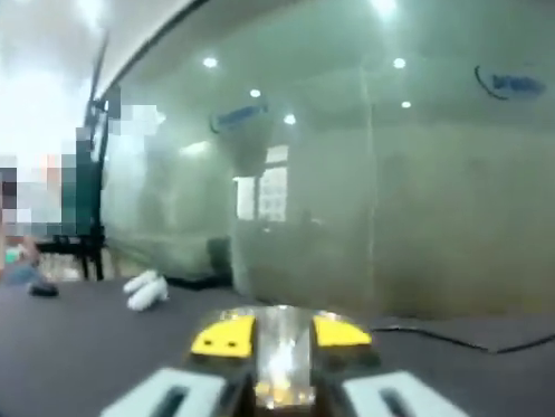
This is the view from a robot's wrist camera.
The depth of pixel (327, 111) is 54.3 centimeters.
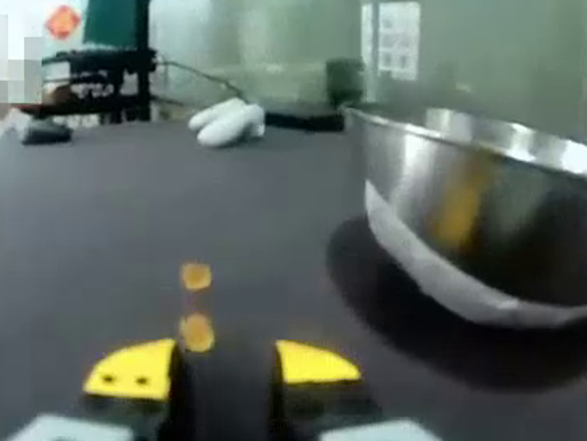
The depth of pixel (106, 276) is 16.1 centimeters.
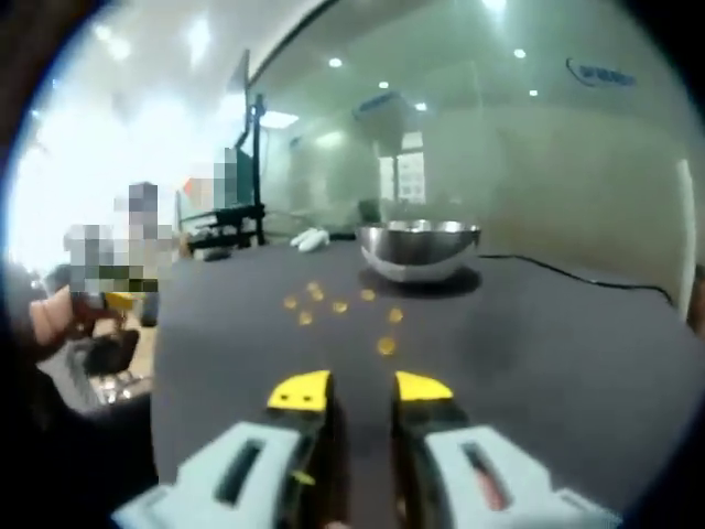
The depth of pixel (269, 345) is 20.1 centimeters.
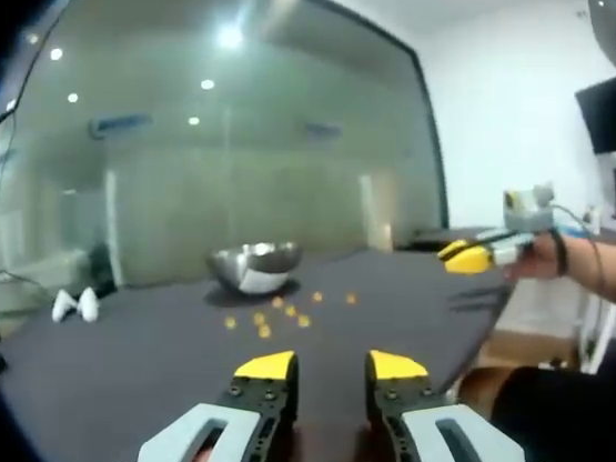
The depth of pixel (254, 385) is 7.6 centimeters.
